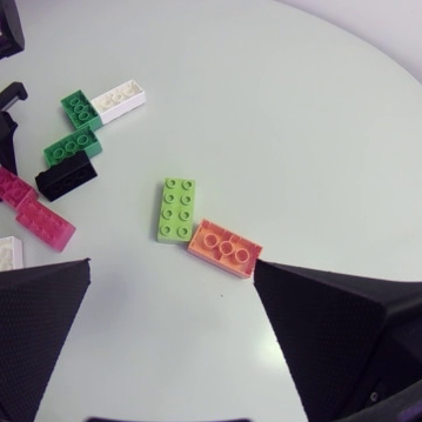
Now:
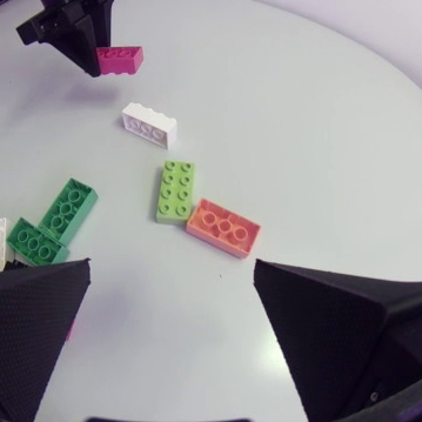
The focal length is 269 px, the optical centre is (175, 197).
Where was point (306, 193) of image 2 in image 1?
[308, 208]
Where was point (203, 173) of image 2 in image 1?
[204, 190]
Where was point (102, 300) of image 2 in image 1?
[106, 319]
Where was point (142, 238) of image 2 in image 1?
[144, 257]
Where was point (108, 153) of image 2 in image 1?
[107, 167]
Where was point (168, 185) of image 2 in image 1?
[169, 204]
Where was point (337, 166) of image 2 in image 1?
[341, 177]
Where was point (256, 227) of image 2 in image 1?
[258, 248]
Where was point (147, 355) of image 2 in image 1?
[151, 371]
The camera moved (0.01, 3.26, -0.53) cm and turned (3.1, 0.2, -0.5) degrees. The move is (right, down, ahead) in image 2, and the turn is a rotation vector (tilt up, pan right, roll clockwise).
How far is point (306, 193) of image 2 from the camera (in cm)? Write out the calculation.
In image 1: (308, 208)
Lens distortion: too large to triangulate
Depth ≈ 27.7 cm
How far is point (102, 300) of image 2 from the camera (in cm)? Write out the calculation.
In image 1: (106, 319)
Lens distortion: too large to triangulate
Depth ≈ 23.0 cm
